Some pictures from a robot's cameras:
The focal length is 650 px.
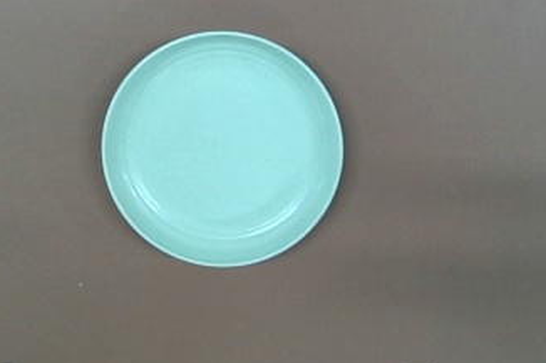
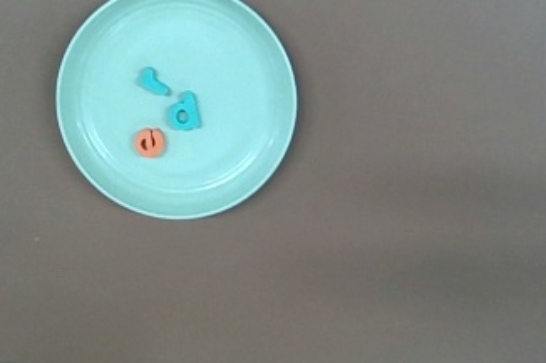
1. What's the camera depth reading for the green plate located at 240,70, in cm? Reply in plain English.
Approximately 55 cm.
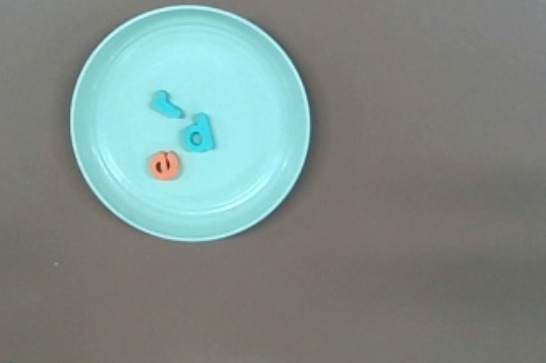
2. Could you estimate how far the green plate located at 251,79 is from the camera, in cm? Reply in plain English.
55 cm or so.
